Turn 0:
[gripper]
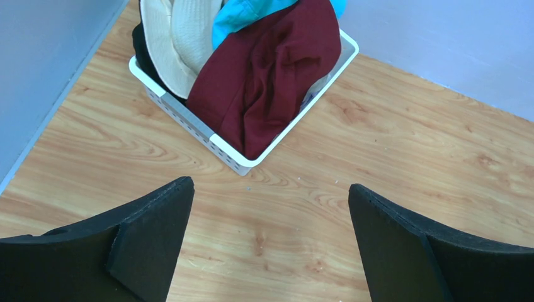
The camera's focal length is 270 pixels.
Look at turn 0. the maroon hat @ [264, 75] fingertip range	21 cm
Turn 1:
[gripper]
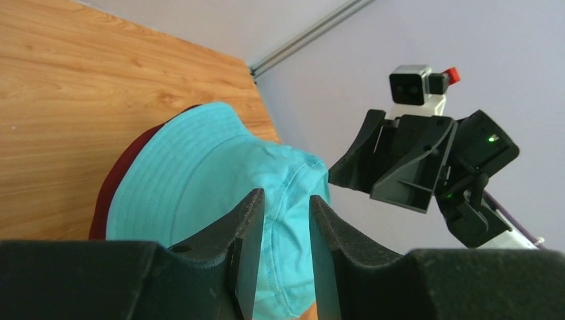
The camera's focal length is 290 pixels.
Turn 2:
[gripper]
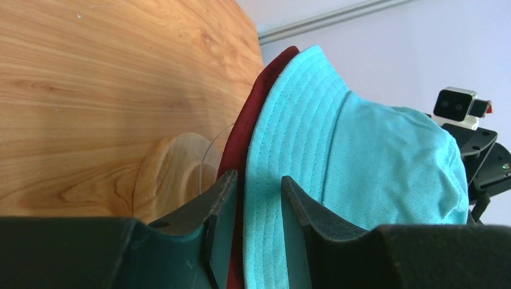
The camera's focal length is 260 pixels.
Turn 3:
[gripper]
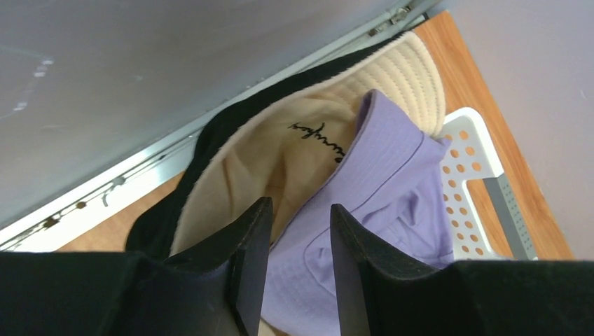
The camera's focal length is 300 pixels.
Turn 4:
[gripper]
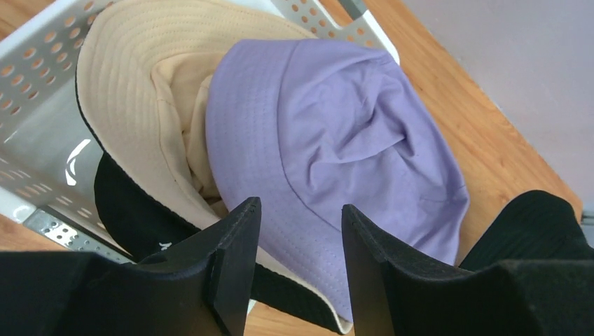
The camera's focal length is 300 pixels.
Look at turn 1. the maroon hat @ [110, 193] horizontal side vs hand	left
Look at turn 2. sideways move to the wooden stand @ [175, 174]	left by 8 cm
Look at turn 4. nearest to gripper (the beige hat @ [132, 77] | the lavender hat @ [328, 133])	the lavender hat
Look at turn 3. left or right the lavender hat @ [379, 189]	right
